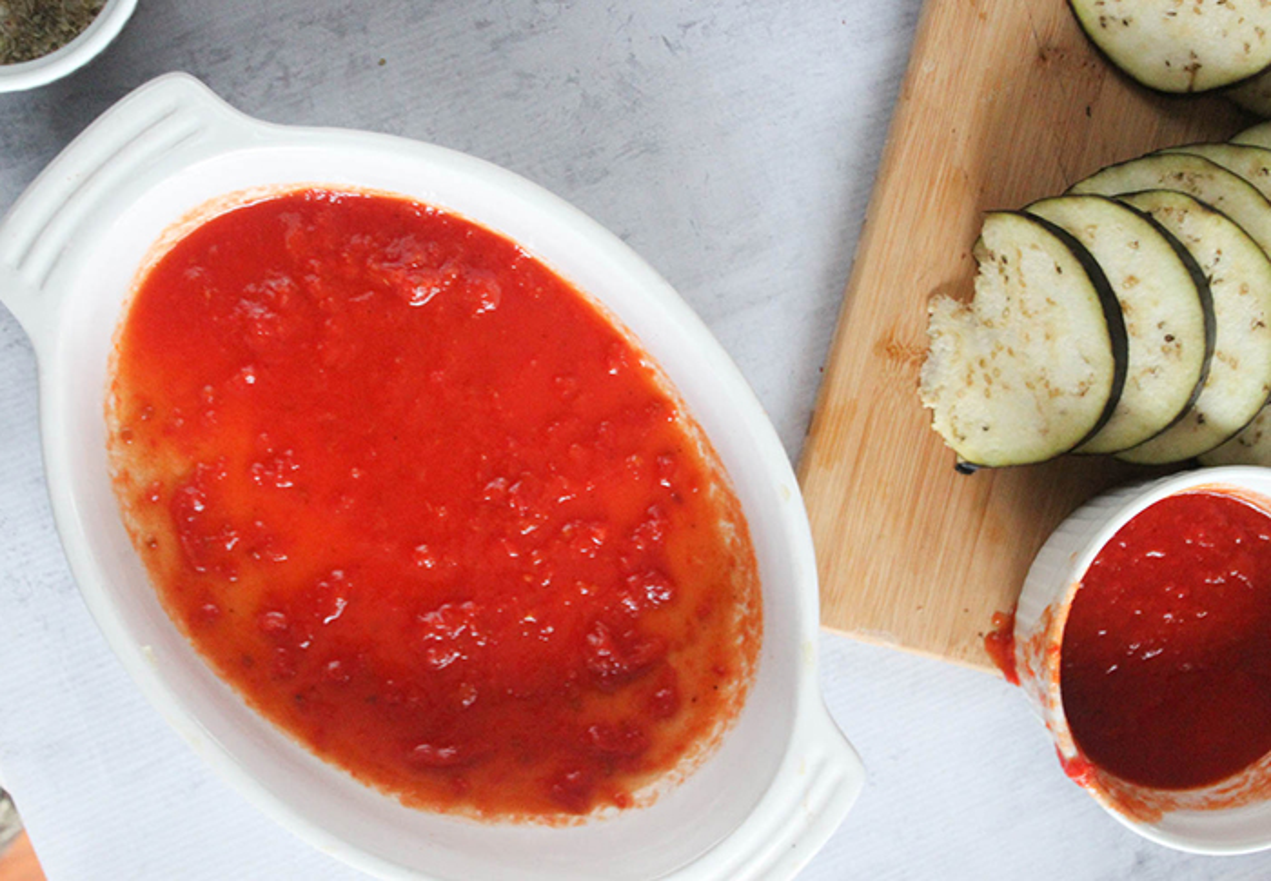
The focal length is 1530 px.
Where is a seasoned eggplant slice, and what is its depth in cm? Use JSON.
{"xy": [1144, 311], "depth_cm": 46.1}
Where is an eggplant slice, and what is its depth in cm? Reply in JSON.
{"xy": [1024, 347], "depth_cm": 47.7}
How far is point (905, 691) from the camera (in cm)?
53.3
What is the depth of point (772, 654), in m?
0.468
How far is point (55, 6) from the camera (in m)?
0.476
